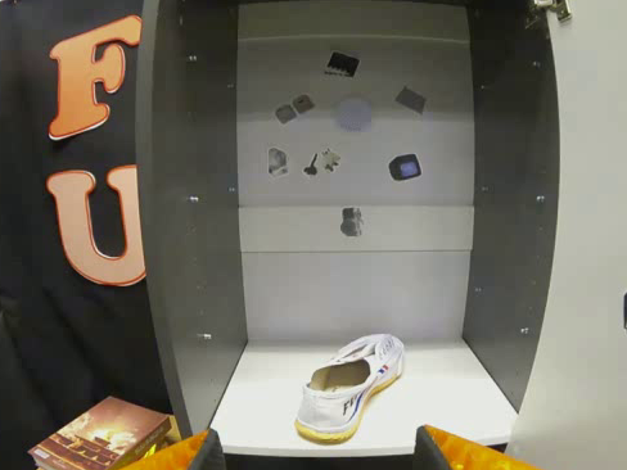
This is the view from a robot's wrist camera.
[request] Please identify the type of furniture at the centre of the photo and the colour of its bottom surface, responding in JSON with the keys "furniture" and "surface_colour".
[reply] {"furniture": "open cabinet", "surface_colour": "white"}
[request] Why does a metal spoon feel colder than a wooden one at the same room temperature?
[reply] Metal conducts heat away from the hand faster than wood does.
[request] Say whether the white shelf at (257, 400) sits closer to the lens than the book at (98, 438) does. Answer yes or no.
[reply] yes
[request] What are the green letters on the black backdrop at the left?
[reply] The letters are orange, not green: F and U.
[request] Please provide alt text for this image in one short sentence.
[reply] A single shoe rests inside an open cabinet with small pictures on its back panel.
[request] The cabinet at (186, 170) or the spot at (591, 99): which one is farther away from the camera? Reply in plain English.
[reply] The cabinet at (186, 170) is the farther one.
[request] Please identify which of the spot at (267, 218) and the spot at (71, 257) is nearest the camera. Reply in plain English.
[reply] The closer one is the spot at (267, 218).
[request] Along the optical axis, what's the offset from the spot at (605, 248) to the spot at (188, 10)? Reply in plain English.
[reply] That's about 12.1 centimetres.
